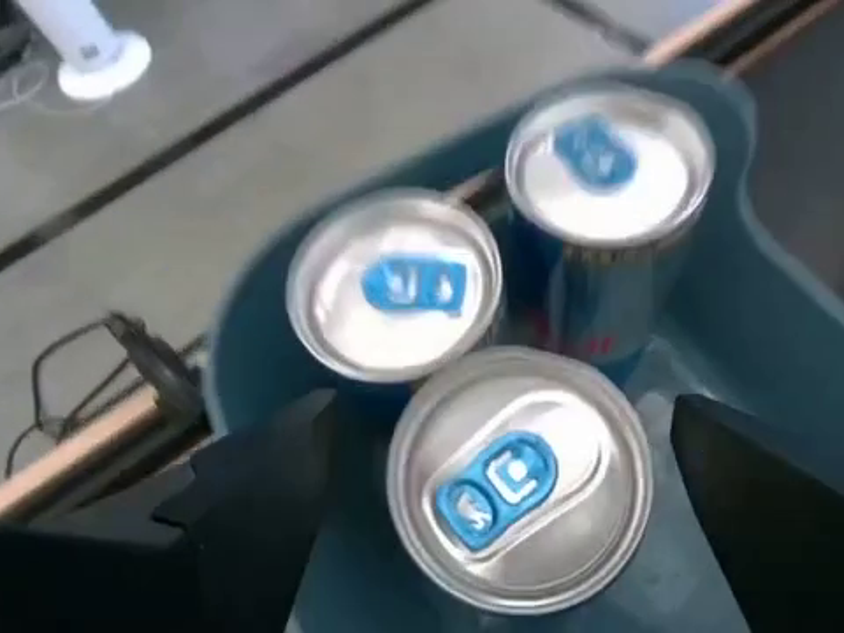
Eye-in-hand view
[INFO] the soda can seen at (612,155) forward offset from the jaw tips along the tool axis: 63 millimeters.
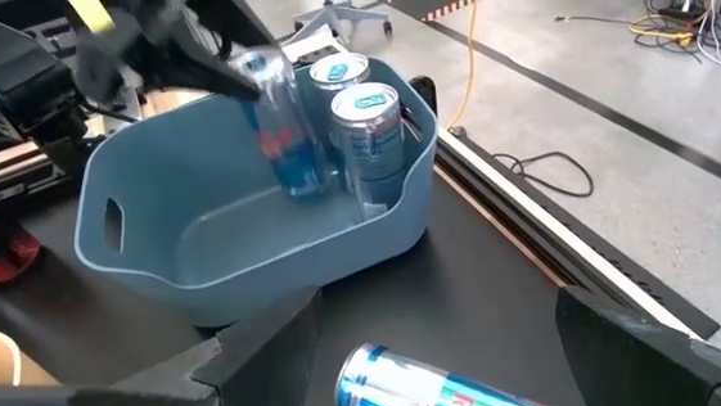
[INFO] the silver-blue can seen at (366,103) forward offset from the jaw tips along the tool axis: 245 millimeters.
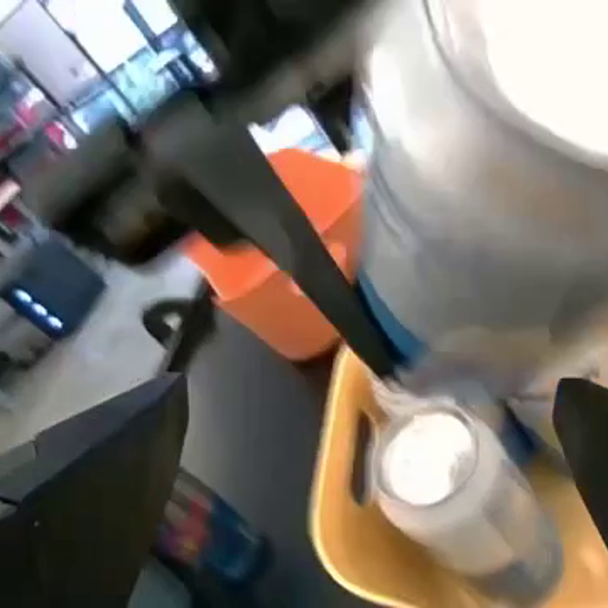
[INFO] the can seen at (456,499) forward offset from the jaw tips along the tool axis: 94 millimeters.
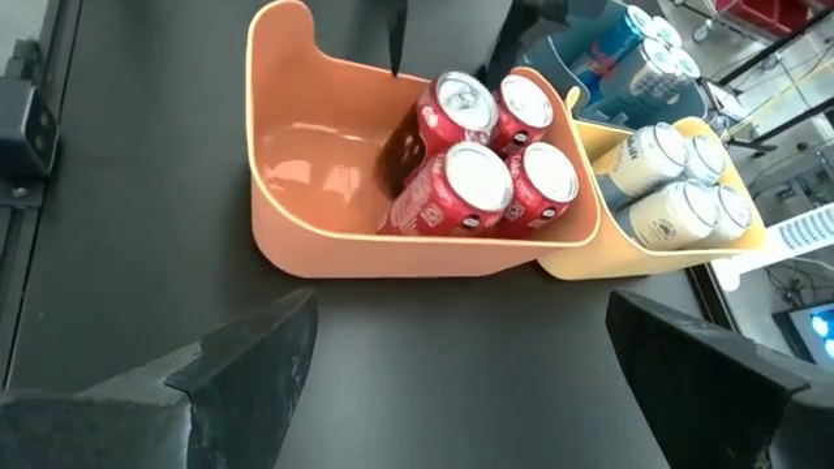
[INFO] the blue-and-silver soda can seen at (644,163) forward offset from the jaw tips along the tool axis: 352 millimeters.
